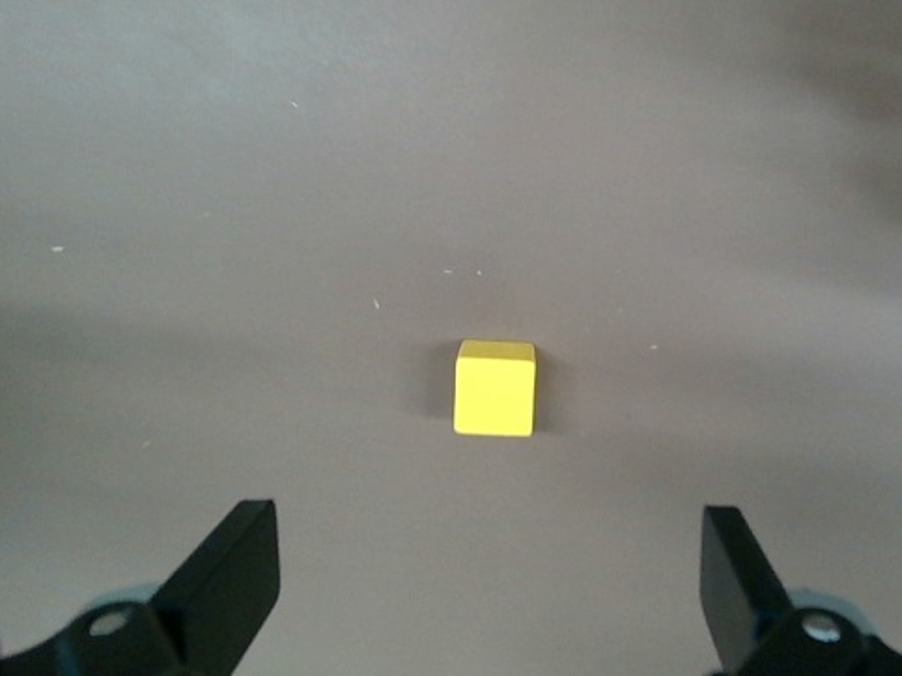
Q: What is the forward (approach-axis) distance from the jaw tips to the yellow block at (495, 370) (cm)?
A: 28.5
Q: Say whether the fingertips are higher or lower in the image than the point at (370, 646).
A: higher
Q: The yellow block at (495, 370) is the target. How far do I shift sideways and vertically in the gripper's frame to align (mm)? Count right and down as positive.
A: [-17, 42]
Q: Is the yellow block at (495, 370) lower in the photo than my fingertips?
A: no
